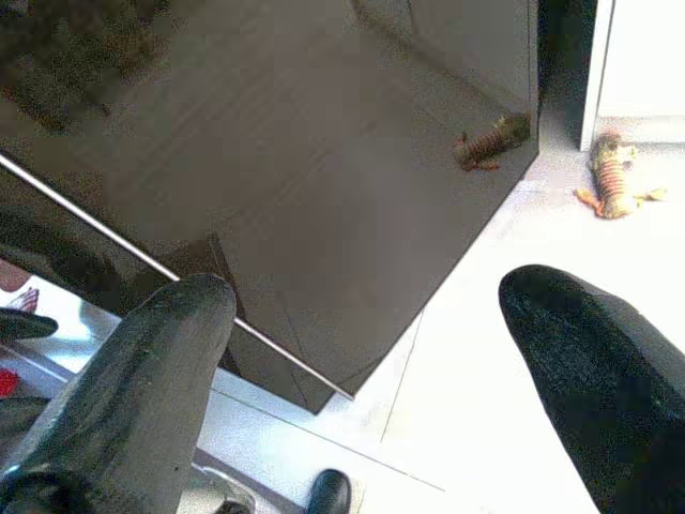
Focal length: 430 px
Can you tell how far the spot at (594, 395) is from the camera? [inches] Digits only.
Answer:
2.8
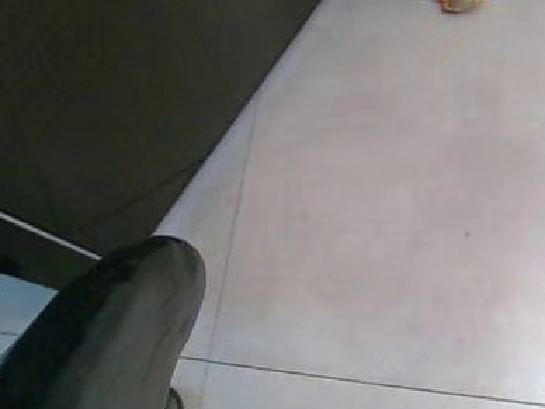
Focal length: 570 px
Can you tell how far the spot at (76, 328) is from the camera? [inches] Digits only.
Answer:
2.8
